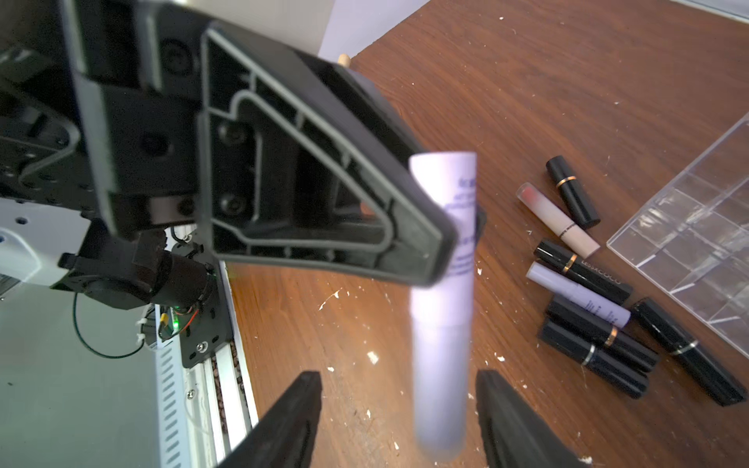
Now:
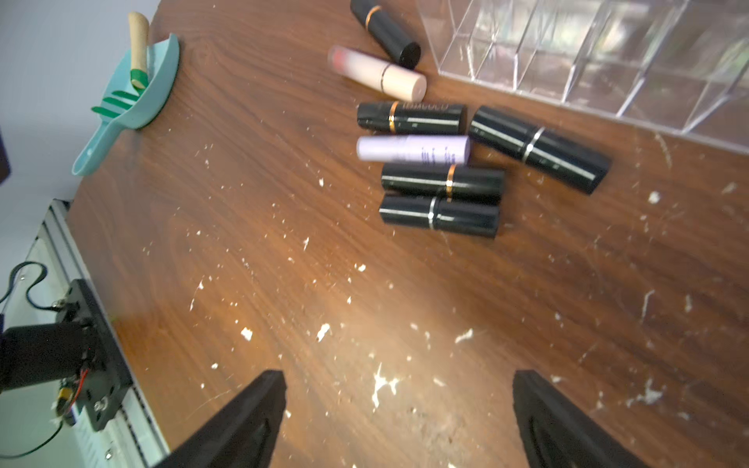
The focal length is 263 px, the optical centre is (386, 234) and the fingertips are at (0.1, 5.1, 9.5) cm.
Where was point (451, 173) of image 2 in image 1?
[613, 334]
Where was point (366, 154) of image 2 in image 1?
[536, 277]
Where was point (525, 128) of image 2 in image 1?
[683, 334]
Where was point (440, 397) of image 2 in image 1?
out of view
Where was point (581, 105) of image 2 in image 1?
[722, 333]
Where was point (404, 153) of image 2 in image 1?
[571, 295]
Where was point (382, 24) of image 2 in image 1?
[574, 192]
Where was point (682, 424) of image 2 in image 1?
out of view
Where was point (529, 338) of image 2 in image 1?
out of view
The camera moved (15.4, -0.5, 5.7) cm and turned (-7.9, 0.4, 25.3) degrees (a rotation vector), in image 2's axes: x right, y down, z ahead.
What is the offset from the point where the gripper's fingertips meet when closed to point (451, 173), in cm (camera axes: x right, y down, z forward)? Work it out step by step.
In image 1: (613, 334)
Lens distortion: small
Without the rotation = (613, 334) rotated by (7.9, -0.4, -25.3) degrees = (619, 193)
Parallax in x = 619 - 451 = 168 px
Pixels from centre = 619 - 386 = 233 px
Depth = (focal length · move right - pixels from centre · move ahead) / parallax = (263 · 15.4 - 233 · 5.7) / 168 = (4050.2 - 1328.1) / 168 = 2722.1 / 168 = 16.2 cm
Right of the camera ≈ 4.0 cm
Down from the camera ≈ -3.5 cm
Offset = (right, down, depth) - fingertips = (4.0, -3.5, 16.2) - (0.1, 5.1, 9.5) = (3.9, -8.6, 6.7) cm
Would the fingertips close on that exact spot? no
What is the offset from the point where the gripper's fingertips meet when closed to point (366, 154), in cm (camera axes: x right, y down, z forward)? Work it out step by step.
In image 1: (536, 277)
Lens distortion: small
Without the rotation = (536, 277) rotated by (7.9, -0.4, -25.3) degrees = (530, 174)
Parallax in x = 530 - 366 = 164 px
Pixels from centre = 530 - 386 = 144 px
Depth = (focal length · move right - pixels from centre · move ahead) / parallax = (263 · 15.4 - 144 · 5.7) / 164 = (4050.2 - 820.8) / 164 = 3229.4 / 164 = 19.7 cm
Right of the camera ≈ -1.5 cm
Down from the camera ≈ -5.6 cm
Offset = (right, down, depth) - fingertips = (-1.5, -5.6, 19.7) - (0.1, 5.1, 9.5) = (-1.6, -10.7, 10.2) cm
Would the fingertips close on that exact spot? no
